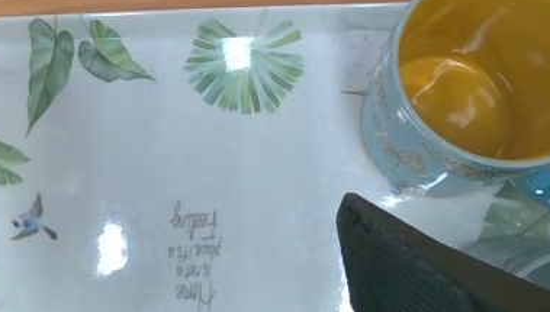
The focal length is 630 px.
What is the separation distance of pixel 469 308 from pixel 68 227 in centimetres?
32.1

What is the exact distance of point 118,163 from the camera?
0.375 metres

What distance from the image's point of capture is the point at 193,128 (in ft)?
1.236

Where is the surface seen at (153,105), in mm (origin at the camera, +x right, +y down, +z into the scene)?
(-76, -32, 380)

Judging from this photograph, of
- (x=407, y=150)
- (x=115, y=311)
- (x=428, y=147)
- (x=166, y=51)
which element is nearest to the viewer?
(x=428, y=147)

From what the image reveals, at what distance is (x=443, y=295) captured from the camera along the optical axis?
9.6 cm

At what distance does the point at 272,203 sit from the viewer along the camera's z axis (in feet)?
1.207

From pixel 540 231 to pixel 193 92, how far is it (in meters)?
0.208

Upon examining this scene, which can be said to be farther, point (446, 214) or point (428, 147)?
point (446, 214)

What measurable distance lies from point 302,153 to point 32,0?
20.9cm

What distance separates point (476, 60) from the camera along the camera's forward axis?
35.7cm

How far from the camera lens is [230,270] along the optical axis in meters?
0.363

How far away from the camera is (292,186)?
36.9 centimetres

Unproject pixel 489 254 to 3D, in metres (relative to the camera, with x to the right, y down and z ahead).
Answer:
(0.104, 0.048, 0.332)

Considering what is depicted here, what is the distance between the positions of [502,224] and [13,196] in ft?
0.940

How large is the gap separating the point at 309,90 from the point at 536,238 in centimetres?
14.3

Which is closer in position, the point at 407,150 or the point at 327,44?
the point at 407,150

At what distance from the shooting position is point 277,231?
36.6cm

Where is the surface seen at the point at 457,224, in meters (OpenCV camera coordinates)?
(0.098, 0.037, 0.365)

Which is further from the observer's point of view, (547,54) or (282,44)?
(282,44)

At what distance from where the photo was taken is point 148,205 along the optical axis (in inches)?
14.58

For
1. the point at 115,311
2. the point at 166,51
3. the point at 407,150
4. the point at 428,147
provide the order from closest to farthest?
the point at 428,147
the point at 407,150
the point at 115,311
the point at 166,51

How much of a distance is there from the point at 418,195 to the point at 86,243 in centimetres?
19.5
